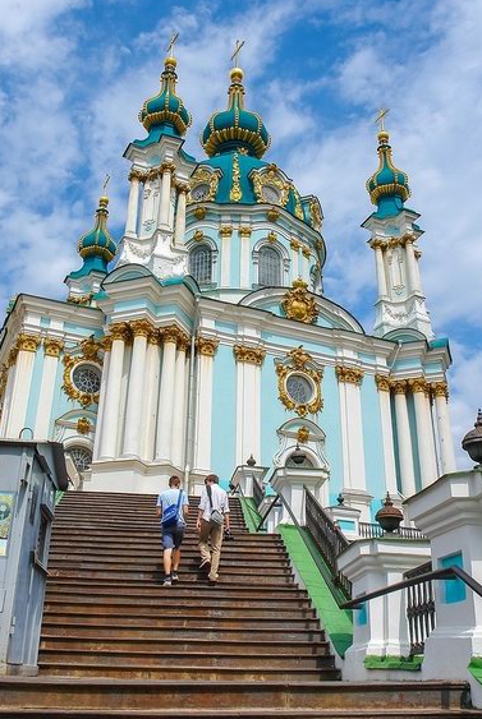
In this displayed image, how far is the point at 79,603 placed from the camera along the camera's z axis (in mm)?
9385

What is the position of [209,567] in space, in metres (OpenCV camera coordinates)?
(-0.48, 3.13, 11.19)

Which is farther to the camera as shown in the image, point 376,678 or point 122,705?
point 376,678

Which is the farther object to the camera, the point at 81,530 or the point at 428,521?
the point at 81,530

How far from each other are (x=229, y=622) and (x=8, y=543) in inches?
146

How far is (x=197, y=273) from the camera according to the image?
33496 mm

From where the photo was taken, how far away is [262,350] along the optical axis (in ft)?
93.1

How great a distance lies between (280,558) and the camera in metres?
12.1

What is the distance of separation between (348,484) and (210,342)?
765cm

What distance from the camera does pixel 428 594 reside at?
6.86 metres

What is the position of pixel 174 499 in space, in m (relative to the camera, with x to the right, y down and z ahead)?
(-0.94, 1.98, 10.44)

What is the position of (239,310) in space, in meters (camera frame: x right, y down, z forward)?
(-0.05, -1.92, 28.31)

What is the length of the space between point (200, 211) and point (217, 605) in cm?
2653

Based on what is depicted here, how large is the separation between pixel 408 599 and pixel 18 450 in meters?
4.12

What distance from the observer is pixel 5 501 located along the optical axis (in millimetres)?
6797

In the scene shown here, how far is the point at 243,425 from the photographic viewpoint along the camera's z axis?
2680 centimetres

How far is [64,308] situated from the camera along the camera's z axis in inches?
1157

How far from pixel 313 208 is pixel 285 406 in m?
14.4

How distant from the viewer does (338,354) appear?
99.9 feet

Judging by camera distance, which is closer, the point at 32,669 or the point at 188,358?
the point at 32,669

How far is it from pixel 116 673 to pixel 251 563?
14.7ft

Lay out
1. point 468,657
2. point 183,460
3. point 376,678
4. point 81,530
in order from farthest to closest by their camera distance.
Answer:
1. point 183,460
2. point 81,530
3. point 376,678
4. point 468,657

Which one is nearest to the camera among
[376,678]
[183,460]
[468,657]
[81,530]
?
[468,657]
